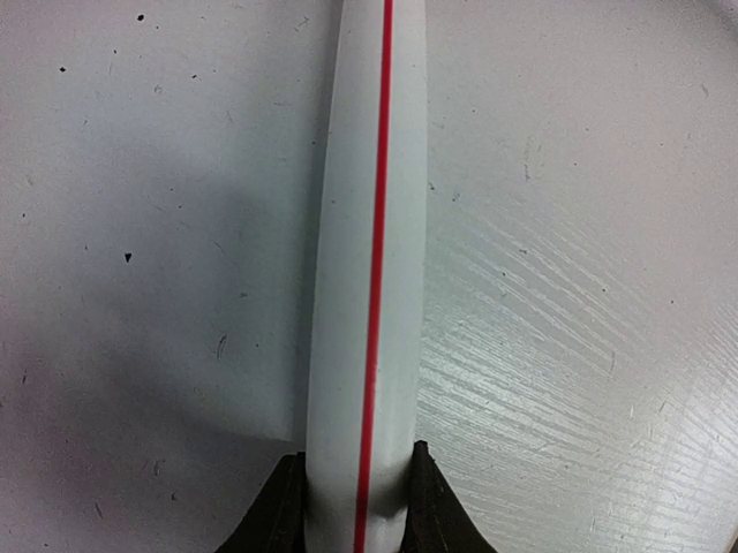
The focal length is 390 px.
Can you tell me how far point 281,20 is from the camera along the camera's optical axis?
0.370 feet

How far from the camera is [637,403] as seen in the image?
104 mm

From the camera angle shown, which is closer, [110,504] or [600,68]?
[110,504]

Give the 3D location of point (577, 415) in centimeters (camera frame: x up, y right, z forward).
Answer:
(-4.5, 6.7, 10.2)

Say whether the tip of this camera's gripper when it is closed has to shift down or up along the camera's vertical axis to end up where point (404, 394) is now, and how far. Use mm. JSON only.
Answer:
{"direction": "up", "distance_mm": 21}

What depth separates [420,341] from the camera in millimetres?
100

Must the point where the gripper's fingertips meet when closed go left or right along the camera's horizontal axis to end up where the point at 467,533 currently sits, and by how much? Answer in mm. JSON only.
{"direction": "right", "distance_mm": 18}

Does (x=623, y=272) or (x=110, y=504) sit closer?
(x=110, y=504)

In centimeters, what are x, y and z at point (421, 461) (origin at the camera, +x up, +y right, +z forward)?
(-4.4, 1.4, 8.2)

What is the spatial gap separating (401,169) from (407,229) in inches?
0.66

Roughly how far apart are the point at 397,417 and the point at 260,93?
0.099m

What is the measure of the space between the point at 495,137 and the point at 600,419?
96mm

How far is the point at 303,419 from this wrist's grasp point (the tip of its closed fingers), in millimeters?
20

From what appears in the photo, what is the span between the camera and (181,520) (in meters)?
0.091

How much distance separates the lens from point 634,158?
116 mm

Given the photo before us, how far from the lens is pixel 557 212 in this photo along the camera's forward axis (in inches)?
4.33

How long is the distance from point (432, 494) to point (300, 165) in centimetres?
8.9

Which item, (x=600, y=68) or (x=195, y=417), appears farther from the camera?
(x=600, y=68)

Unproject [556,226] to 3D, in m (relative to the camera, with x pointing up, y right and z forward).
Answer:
(0.013, 0.060, 0.109)

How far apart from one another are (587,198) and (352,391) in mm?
94

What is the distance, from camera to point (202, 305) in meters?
0.099

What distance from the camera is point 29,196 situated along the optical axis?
9.9cm

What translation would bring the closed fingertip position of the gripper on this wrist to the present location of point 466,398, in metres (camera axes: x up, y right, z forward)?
(0.017, 0.029, 0.007)

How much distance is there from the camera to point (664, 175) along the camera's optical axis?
11.6 cm

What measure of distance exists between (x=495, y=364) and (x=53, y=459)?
0.141 m
